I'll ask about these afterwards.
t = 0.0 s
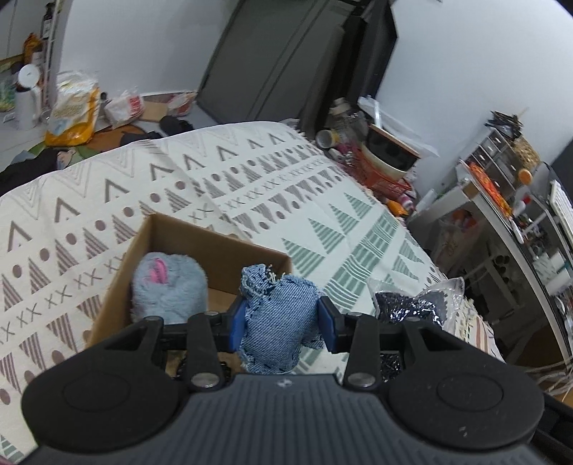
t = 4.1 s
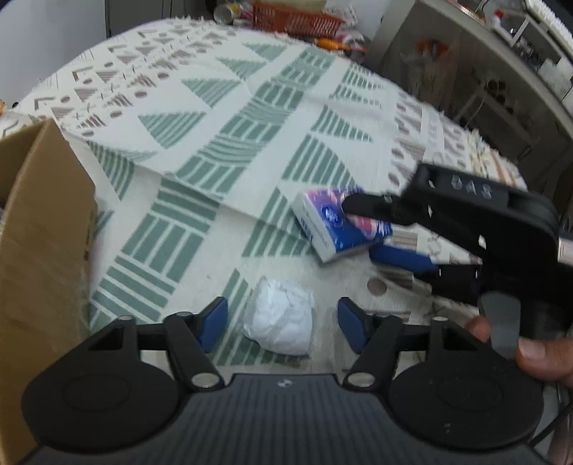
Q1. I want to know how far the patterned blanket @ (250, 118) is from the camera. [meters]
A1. roughly 0.263 metres

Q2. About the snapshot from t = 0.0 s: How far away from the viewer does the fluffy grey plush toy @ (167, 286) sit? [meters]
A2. roughly 0.221 metres

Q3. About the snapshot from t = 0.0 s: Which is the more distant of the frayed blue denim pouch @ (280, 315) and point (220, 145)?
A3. point (220, 145)

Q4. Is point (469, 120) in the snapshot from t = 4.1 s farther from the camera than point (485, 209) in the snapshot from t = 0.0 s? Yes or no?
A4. yes

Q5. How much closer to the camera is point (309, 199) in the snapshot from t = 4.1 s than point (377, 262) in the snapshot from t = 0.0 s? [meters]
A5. 0.308 metres

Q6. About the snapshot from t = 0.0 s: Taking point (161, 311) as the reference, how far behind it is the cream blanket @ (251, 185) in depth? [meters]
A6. roughly 0.267 metres

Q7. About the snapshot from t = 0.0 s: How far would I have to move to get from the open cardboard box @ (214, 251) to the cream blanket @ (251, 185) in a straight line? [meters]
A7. roughly 0.232 metres

